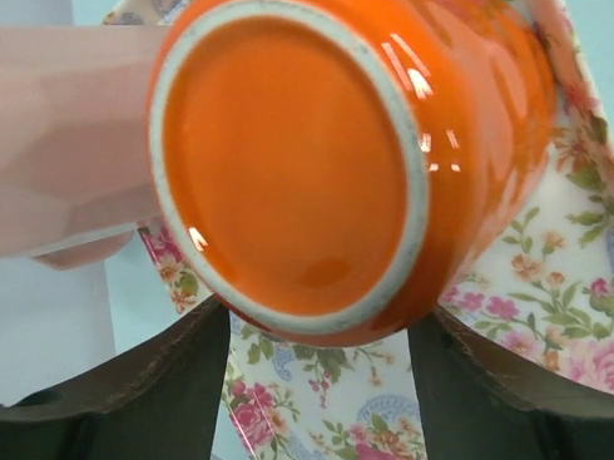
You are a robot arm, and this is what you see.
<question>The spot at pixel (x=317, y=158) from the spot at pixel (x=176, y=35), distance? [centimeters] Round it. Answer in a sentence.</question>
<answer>The distance is about 4 centimeters.</answer>
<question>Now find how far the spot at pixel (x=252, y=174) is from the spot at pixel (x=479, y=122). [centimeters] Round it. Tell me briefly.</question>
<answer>Best guess: 5 centimeters.</answer>
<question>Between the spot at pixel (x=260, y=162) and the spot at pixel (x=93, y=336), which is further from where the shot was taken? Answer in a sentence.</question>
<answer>The spot at pixel (x=93, y=336) lies farther out.</answer>
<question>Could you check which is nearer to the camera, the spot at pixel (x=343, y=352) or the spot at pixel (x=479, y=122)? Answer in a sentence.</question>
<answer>The nearer one is the spot at pixel (x=479, y=122).</answer>
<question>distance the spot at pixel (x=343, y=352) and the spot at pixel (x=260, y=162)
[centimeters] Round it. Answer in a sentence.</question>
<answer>I'd say 14 centimeters.</answer>
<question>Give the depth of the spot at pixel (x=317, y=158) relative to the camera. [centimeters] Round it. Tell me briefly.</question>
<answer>Roughly 9 centimeters from the viewpoint.</answer>
